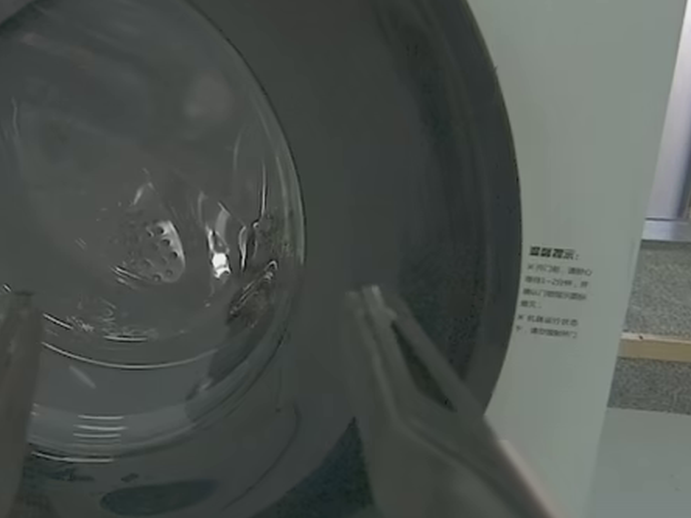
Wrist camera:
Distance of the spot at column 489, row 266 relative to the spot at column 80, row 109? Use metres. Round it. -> 0.24 m.
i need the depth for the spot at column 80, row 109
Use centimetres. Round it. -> 41 cm.
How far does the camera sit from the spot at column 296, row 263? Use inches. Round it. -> 16 in.
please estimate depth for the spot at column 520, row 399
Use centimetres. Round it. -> 43 cm.
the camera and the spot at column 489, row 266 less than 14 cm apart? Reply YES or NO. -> NO.
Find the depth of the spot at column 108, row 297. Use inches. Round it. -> 18 in.
